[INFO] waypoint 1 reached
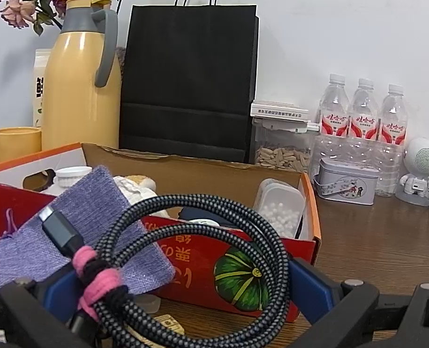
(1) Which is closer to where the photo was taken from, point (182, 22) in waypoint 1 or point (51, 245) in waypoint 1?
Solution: Point (51, 245) in waypoint 1.
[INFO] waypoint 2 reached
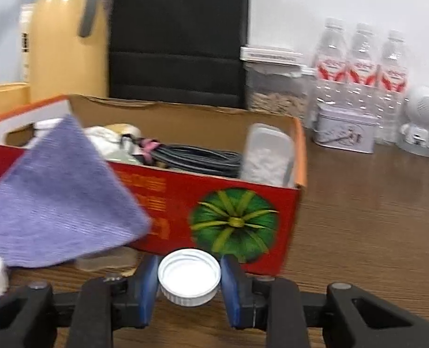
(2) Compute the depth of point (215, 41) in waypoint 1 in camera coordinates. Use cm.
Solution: 60.0 centimeters.
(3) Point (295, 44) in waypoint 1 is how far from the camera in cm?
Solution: 67.6 centimeters.
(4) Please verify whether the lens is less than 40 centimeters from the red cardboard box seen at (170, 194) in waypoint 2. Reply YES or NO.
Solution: YES.
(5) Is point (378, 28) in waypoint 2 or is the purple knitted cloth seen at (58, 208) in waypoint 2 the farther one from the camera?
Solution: Point (378, 28) in waypoint 2.
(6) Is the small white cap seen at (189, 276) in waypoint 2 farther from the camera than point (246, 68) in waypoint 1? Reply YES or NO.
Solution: NO.
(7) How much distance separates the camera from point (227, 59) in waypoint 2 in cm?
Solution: 57.5 centimeters.
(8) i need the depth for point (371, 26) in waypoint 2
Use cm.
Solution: 59.3 centimeters.
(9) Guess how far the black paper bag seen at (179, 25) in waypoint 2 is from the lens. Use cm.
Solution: 57.7 centimeters.
